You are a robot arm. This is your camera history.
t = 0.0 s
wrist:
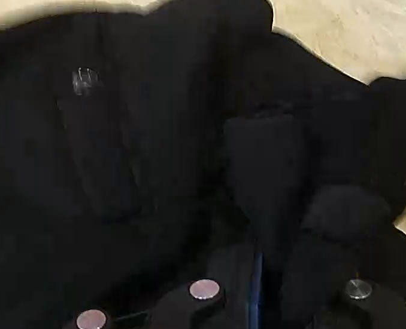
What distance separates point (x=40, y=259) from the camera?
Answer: Roughly 5.3 inches.
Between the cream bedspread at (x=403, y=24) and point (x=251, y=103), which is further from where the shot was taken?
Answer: The cream bedspread at (x=403, y=24).
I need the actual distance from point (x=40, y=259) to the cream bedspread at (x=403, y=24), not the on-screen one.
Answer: Roughly 17.1 inches.
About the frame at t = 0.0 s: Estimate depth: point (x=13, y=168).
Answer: Roughly 5.8 inches.
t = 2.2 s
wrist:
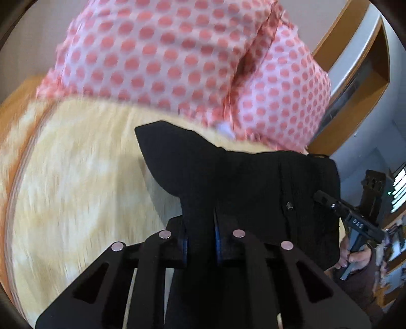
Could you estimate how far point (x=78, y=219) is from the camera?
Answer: Roughly 4.9 inches.
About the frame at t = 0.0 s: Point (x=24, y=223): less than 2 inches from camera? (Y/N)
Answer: N.
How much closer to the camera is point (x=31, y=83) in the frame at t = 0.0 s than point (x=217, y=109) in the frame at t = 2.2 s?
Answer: 7.7 inches.
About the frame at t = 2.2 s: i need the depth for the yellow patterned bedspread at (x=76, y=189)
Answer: Roughly 5.6 inches.
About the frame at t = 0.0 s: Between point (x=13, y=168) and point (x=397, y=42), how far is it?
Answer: Roughly 14.3 inches.
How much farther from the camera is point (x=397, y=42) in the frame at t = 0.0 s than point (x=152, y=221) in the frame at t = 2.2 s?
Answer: 6.3 inches.
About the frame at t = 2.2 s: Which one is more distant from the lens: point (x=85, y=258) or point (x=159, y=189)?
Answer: Point (x=159, y=189).
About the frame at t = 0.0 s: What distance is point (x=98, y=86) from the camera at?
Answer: Roughly 6.8 inches.
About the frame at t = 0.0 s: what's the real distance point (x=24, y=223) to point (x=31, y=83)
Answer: Roughly 2.9 inches.
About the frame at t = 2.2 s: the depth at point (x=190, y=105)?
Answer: Roughly 13.0 inches.
